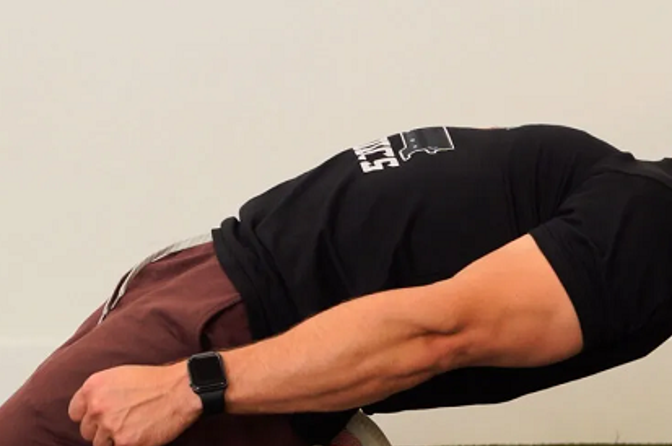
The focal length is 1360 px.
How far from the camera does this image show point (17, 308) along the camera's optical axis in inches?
142

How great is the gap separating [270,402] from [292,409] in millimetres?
39

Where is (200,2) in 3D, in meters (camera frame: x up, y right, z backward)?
(0.57, -0.35, -3.53)

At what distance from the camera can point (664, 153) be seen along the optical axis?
11.7 ft

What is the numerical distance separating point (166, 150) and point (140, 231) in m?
0.22

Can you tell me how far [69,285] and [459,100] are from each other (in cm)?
113

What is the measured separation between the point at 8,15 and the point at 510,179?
1.82 m

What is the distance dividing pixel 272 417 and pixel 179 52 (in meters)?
1.58

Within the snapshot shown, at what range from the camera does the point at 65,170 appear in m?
3.57

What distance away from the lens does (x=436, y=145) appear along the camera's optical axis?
2220mm

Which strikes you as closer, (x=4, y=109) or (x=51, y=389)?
(x=51, y=389)

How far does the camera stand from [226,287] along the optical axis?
2.20m

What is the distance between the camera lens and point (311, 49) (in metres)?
3.54

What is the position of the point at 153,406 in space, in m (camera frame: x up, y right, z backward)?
(-0.27, -0.26, -1.97)

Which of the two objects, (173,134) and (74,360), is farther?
(173,134)

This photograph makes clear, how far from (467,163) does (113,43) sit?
1.61 meters

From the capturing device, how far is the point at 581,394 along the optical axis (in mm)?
3597

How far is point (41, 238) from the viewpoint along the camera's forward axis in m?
3.59

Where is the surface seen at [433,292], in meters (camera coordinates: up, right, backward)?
(-0.10, 0.14, -1.93)

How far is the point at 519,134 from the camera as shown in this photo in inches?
87.7

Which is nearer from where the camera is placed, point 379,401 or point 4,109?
point 379,401
